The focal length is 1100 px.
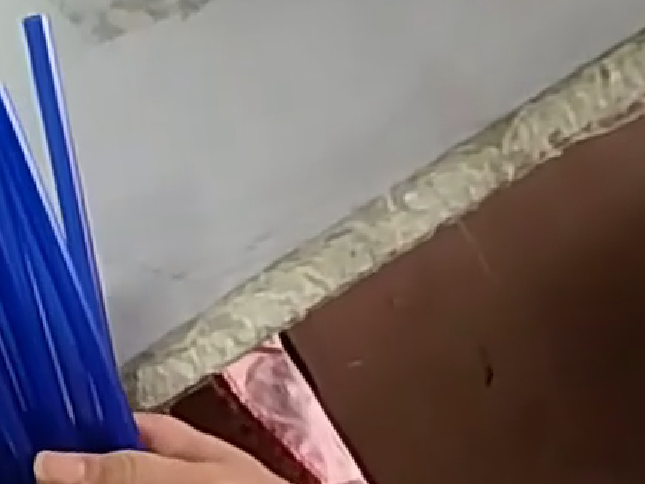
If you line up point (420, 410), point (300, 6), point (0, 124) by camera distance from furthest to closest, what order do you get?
point (420, 410) > point (300, 6) > point (0, 124)

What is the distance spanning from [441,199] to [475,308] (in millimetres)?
753

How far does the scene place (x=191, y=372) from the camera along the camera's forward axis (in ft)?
1.388

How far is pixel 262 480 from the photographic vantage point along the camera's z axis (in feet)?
1.155

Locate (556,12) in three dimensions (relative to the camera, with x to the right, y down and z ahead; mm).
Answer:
(95, -93, 485)

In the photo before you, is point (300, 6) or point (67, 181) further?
point (300, 6)

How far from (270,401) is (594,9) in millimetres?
239

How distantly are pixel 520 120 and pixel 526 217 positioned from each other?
3.193ft

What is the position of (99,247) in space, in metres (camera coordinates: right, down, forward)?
(-0.088, 0.002, 0.426)

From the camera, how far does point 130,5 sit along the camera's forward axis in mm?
450

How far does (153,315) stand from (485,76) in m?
0.170

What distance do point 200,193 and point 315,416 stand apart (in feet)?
0.574

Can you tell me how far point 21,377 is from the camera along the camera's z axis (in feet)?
1.091

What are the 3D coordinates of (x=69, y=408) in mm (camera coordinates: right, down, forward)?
(-81, 53, 341)

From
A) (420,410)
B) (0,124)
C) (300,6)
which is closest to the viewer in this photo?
(0,124)

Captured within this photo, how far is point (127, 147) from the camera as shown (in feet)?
1.448

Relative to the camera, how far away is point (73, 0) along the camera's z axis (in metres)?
0.446

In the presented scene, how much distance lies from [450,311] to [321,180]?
76.6 centimetres

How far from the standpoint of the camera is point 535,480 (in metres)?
1.188

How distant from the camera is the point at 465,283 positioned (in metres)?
1.191

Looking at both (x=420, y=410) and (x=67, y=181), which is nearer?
(x=67, y=181)

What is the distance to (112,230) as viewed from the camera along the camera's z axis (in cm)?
43.0
